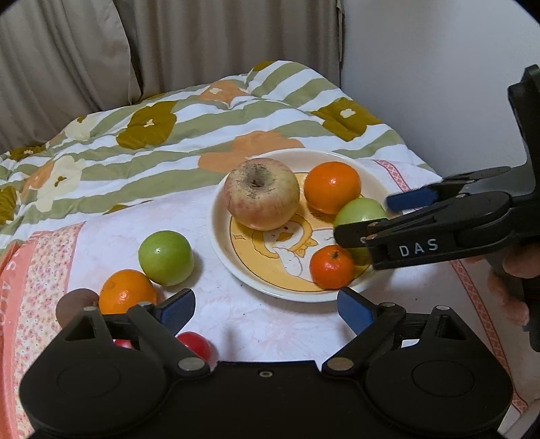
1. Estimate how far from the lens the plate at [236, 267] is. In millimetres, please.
208 millimetres.
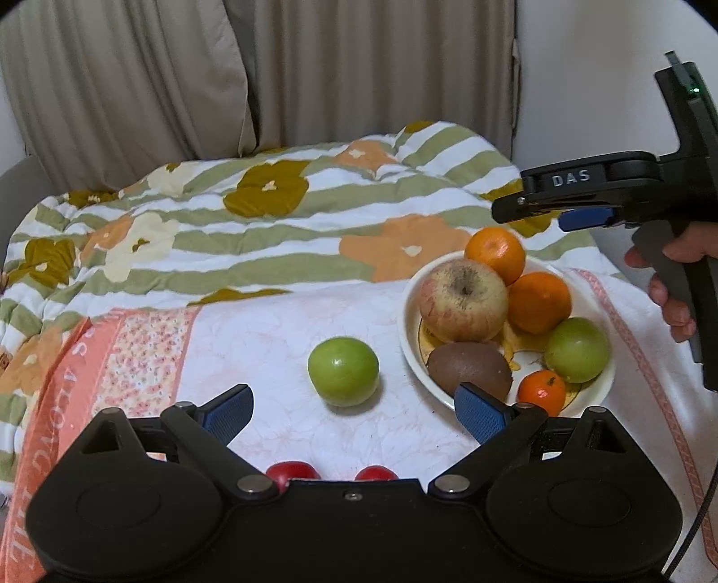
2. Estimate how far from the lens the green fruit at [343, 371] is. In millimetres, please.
227 millimetres.
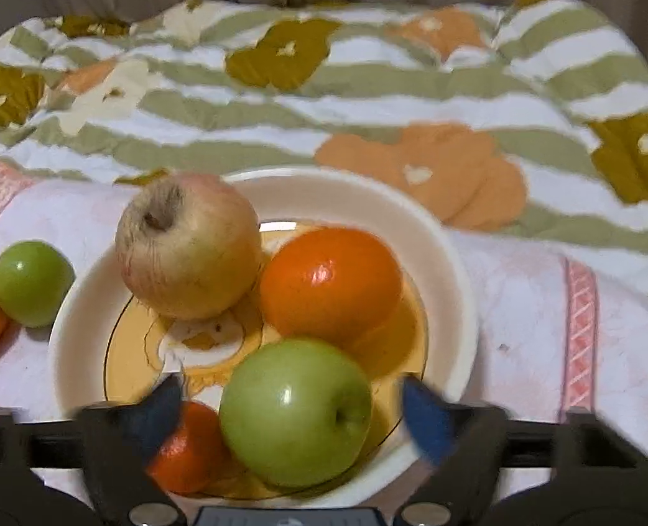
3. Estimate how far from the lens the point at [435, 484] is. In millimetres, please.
66 millimetres.
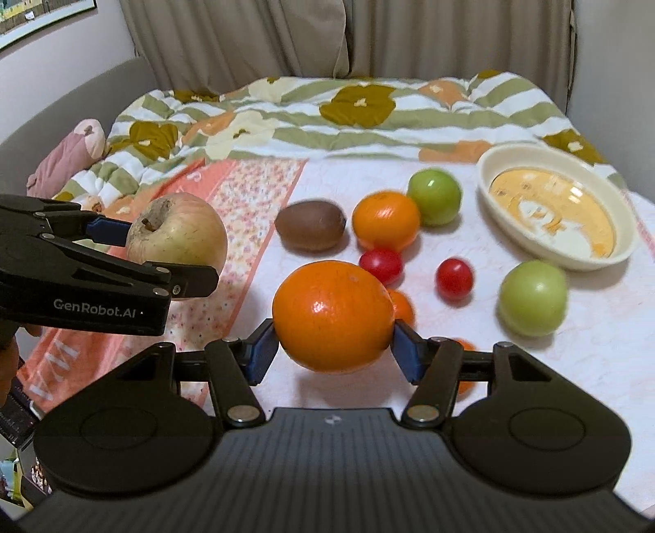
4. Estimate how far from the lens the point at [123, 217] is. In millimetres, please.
683 millimetres.
